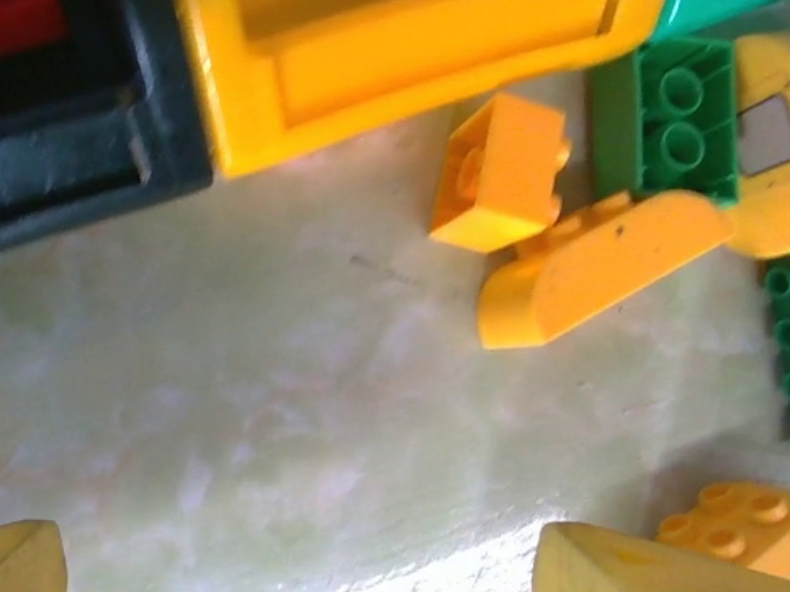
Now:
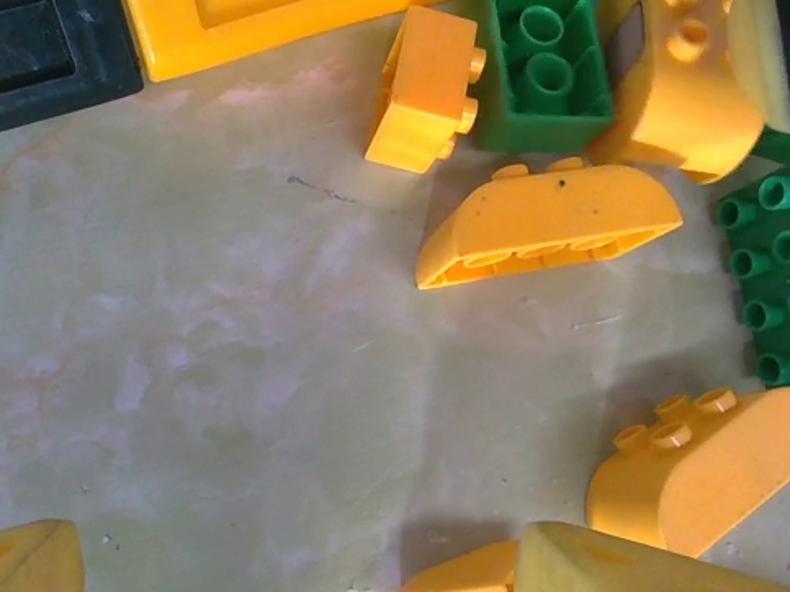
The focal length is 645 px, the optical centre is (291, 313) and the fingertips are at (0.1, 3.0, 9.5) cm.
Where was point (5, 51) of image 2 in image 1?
[70, 160]
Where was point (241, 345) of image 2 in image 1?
[302, 438]
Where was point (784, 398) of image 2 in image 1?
out of view
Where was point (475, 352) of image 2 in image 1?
[529, 440]
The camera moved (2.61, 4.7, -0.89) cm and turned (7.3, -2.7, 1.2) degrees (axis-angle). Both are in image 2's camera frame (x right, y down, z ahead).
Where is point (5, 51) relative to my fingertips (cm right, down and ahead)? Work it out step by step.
In image 1: (70, 160)
Lens distortion: small
With the camera's turn undone = (70, 160) rotated by (-7.3, 2.7, -1.2) degrees = (106, 250)
Shift in y = 250 - 51 = 199 px
Pixels from centre = 250 - 313 = -63 px
Depth = (focal length × move down - pixels from centre × move ahead) / shift = (645 × 4.7 - (-63) × (-0.89)) / 199 = (3031.5 - 56.07) / 199 = 2975.43 / 199 = 15.0 cm
Right of the camera = (x - centre x) × depth / focal length = (5 - 291) × 15.0 / 645 = -6.7 cm
Down from the camera = (y - centre y) × depth / focal length = (51 - 313) × 15.0 / 645 = -6.1 cm
From the fingertips = (right, down, depth) - fingertips = (-6.7, -6.1, 15.0) - (0.1, 3.0, 9.5) = (-6.8, -9.1, 5.5) cm
Between the fingers? no
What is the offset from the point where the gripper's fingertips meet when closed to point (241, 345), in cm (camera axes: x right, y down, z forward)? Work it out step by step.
In image 1: (302, 438)
Lens distortion: small
With the camera's turn undone = (302, 438) rotated by (-7.3, 2.7, -1.2) degrees = (337, 526)
Shift in y = 526 - 345 = 181 px
Pixels from centre = 526 - 313 = 213 px
Depth = (focal length × move down - pixels from centre × move ahead) / shift = (645 × 4.7 - 213 × (-0.89)) / 181 = (3031.5 - (-189.57)) / 181 = 3221.07 / 181 = 17.8 cm
Right of the camera = (x - centre x) × depth / focal length = (241 - 291) × 17.8 / 645 = -1.4 cm
Down from the camera = (y - centre y) × depth / focal length = (345 - 313) × 17.8 / 645 = 0.9 cm
From the fingertips = (right, down, depth) - fingertips = (-1.4, 0.9, 17.8) - (0.1, 3.0, 9.5) = (-1.5, -2.1, 8.3) cm
Between the fingers? no
